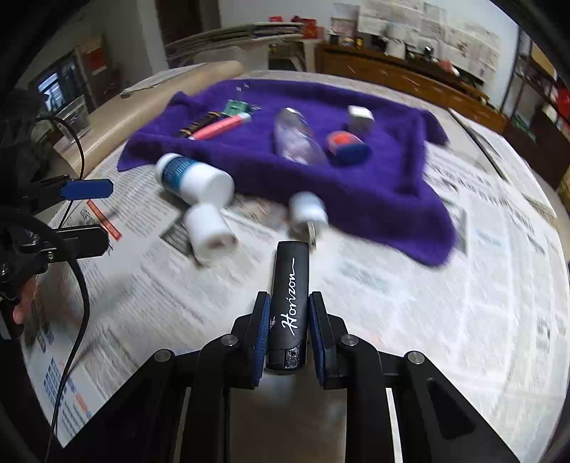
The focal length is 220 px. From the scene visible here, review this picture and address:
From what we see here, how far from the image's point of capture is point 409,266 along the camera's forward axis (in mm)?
139

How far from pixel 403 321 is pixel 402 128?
22.3 cm

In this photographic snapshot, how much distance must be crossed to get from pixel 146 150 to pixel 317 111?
23.1cm

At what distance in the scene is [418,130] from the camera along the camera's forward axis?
0.614 ft

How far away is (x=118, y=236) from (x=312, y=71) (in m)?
2.148

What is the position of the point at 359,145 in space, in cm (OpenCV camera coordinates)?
(6.4, -9.0, 18.0)

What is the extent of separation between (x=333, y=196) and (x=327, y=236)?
29 mm

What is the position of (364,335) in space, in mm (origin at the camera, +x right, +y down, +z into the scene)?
(44, 54, 116)

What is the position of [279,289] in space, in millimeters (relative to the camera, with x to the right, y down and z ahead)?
(-5, 25, 121)

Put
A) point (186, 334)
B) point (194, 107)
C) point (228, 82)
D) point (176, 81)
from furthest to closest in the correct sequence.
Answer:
1. point (176, 81)
2. point (228, 82)
3. point (194, 107)
4. point (186, 334)

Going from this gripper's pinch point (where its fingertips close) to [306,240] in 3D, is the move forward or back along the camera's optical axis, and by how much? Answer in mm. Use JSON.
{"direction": "forward", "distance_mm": 24}

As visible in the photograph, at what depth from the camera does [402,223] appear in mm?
133

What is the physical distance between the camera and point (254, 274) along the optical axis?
14.1cm

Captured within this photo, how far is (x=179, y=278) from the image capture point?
140 mm

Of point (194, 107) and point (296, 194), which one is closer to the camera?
point (296, 194)

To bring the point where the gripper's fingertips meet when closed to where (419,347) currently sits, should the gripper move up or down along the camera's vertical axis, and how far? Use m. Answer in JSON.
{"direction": "down", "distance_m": 0.028}

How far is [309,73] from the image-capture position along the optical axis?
42.9 cm

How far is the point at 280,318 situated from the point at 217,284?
52 mm

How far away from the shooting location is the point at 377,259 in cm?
14.3

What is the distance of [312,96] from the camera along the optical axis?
0.271 metres

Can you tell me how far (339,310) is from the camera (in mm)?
125

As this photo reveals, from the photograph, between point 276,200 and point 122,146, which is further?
point 122,146

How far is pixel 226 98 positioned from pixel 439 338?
0.410m

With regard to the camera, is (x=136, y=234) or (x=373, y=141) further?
(x=373, y=141)

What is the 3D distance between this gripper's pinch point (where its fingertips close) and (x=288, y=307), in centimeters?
1.6

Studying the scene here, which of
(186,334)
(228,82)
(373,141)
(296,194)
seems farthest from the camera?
(228,82)

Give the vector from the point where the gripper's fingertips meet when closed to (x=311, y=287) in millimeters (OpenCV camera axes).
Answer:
(12, -9, 5)
